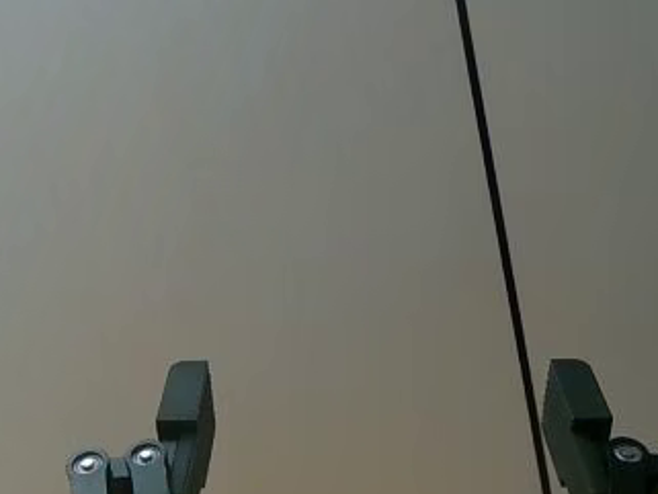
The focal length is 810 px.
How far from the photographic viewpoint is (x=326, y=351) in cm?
37.2

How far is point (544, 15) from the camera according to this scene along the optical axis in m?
0.340

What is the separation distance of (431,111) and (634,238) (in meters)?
0.105

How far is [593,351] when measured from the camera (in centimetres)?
36.3

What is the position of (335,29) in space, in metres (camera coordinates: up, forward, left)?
(0.094, 0.348, -0.003)

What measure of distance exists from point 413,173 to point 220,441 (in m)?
0.155

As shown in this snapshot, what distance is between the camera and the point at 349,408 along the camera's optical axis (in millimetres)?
376

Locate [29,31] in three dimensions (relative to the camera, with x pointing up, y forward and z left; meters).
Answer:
(0.096, 0.356, 0.133)

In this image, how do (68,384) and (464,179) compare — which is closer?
(464,179)

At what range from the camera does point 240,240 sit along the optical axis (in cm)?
36.6

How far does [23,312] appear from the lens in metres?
0.378

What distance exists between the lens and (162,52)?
354 mm

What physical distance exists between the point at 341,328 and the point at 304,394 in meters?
0.036

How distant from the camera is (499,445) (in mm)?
373

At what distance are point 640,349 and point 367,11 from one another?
193 mm

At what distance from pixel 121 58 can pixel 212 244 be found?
0.092 meters

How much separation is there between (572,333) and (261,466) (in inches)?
6.18

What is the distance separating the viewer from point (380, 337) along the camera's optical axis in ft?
1.210

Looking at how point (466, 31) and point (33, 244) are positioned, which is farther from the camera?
point (33, 244)

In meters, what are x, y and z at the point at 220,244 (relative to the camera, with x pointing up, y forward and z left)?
(0.001, 0.367, 0.049)
